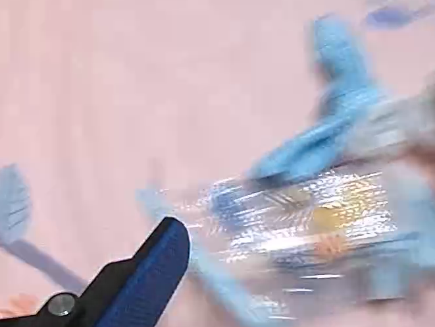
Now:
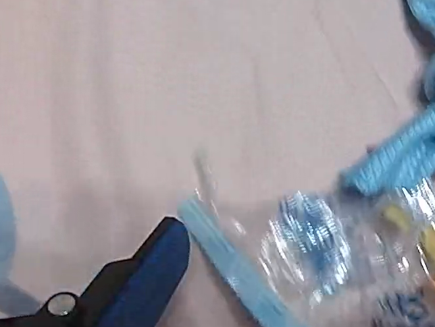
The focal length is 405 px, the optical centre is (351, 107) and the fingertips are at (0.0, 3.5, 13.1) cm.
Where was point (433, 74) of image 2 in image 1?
[327, 94]
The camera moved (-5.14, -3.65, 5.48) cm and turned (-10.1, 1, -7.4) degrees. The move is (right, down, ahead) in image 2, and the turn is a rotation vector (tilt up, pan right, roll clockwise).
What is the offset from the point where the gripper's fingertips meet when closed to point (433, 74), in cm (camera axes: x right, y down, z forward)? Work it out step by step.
In image 1: (327, 94)
Lens distortion: small
Corrected for the turn = (327, 94) rotated by (10.1, -1, 7.4) degrees = (326, 18)
Shift in x = 326 - 433 = -107 px
Pixels from centre = 326 - 351 = -25 px
Depth = (focal length * move right - pixels from centre * move ahead) / shift = (405 * (-5.14) - (-25) * 5.48) / (-107) = (-2081.7 - (-137)) / (-107) = -1944.7 / (-107) = 18.2 cm
Right of the camera = (x - centre x) * depth / focal length = (433 - 351) * 18.2 / 405 = 3.7 cm
Down from the camera = (y - centre y) * depth / focal length = (74 - 107) * 18.2 / 405 = -1.5 cm
Offset = (right, down, depth) - fingertips = (3.7, -1.5, 18.2) - (0.0, 3.5, 13.1) = (3.7, -5.0, 5.1) cm
If I closed now, would that point be between the fingertips? no
